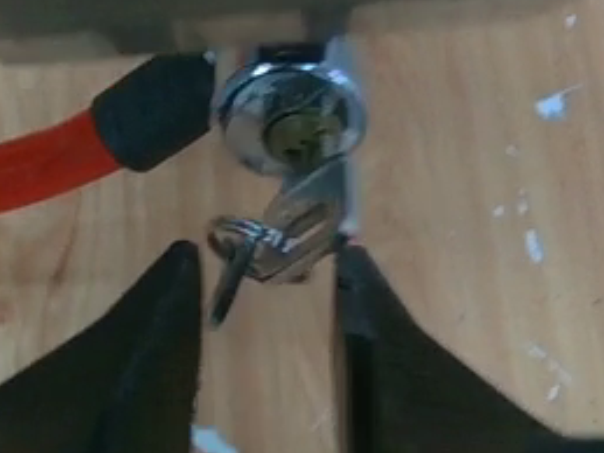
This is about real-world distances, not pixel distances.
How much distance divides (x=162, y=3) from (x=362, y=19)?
12 millimetres

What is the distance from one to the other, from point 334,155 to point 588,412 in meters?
0.14

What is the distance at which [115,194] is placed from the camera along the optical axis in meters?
0.23

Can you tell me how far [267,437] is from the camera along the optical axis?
236 millimetres

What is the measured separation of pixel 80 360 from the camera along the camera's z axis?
10.0 centimetres

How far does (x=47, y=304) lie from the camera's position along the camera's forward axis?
22.5 centimetres

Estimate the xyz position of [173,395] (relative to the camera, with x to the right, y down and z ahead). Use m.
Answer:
(-0.015, 0.020, 0.123)

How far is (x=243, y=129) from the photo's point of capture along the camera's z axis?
0.15m

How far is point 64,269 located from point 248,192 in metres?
0.05

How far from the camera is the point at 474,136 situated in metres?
0.27

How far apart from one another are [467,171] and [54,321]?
0.372 feet

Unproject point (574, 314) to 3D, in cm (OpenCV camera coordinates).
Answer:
(7.3, 2.3, 27.0)

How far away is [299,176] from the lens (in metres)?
0.15

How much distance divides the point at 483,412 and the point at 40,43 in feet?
0.17

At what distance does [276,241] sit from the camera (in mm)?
151

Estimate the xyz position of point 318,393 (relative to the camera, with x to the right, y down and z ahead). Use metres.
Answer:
(0.004, 0.039, 0.242)

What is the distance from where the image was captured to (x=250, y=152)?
0.16 m

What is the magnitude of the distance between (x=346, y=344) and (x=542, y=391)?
0.548 ft
